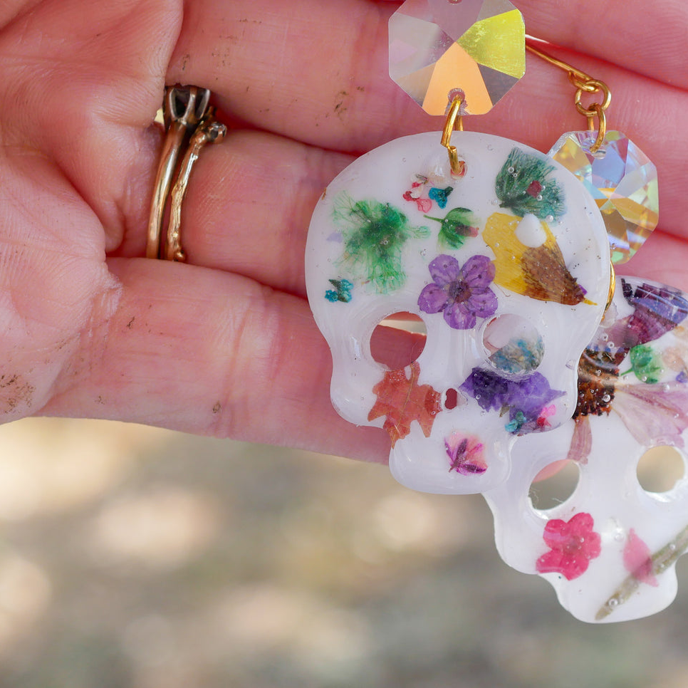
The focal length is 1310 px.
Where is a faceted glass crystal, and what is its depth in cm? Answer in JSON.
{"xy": [614, 185], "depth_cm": 15.5}
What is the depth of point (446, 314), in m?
0.144
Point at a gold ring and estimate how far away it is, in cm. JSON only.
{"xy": [177, 143], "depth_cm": 15.7}
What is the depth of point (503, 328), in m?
0.148
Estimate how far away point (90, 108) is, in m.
0.152
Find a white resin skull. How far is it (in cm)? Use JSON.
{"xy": [466, 298], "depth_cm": 14.4}
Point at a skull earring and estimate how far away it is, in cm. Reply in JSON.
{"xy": [628, 416], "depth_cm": 15.4}
